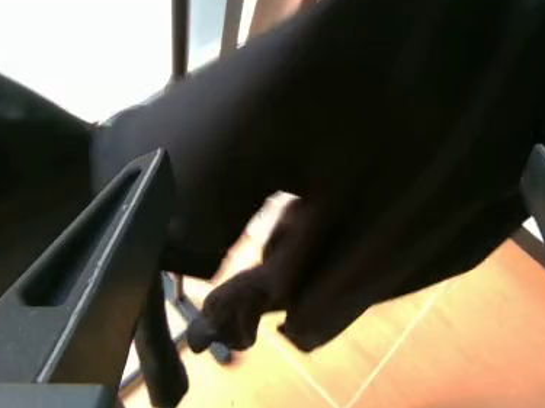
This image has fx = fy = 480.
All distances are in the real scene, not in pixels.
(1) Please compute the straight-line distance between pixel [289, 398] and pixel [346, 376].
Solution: 0.16 metres
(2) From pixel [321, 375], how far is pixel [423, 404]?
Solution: 0.28 metres
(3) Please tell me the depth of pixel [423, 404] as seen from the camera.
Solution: 1.22 metres
